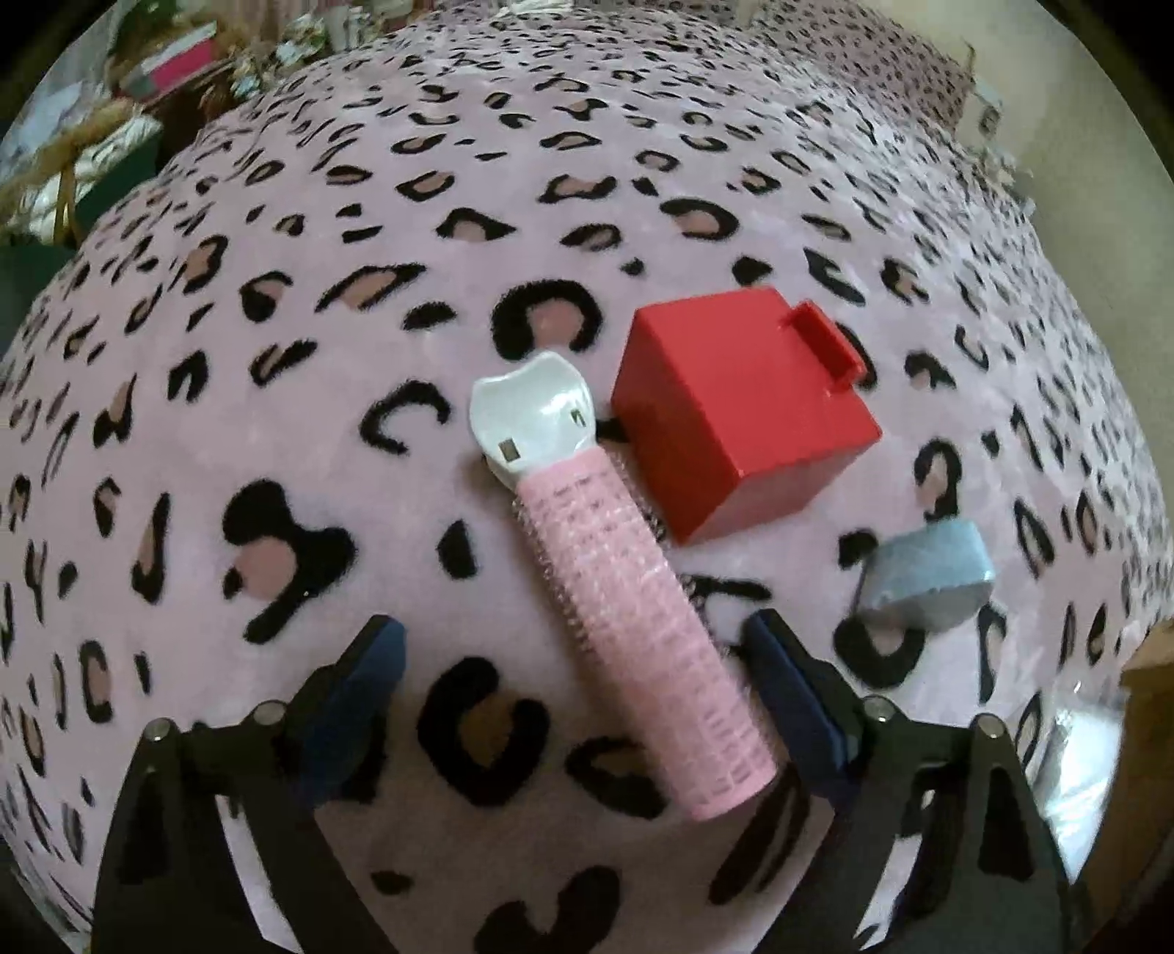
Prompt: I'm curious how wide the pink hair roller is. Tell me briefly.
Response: 22 mm, roughly.

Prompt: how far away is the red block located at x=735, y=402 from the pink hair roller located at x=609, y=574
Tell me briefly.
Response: Roughly 43 mm in a straight line.

